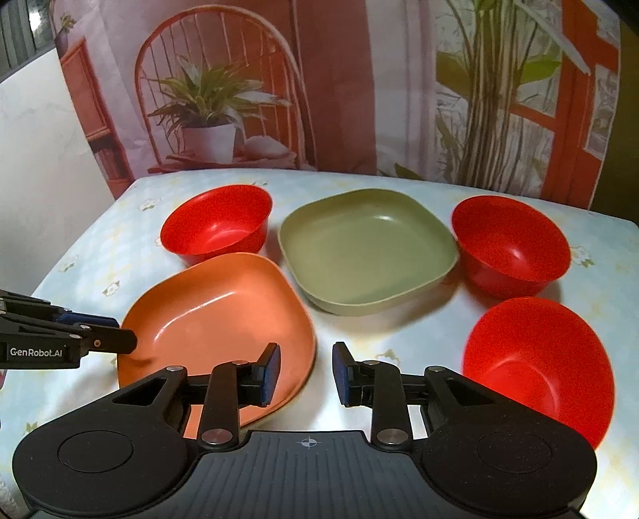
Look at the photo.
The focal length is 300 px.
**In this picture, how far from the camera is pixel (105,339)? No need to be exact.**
That's 0.17 m.

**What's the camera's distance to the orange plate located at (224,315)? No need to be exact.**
Its depth is about 0.23 m.

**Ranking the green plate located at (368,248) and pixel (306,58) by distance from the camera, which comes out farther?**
It's pixel (306,58).

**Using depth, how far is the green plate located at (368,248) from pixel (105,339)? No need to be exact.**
That's roughly 0.24 m.

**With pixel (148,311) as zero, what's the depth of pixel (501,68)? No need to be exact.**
Roughly 0.05 m farther from the camera.

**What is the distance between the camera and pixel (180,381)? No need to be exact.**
I'd say 0.08 m.

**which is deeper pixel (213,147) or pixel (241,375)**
It's pixel (213,147).

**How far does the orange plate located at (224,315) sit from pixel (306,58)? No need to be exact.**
I get 0.40 m.

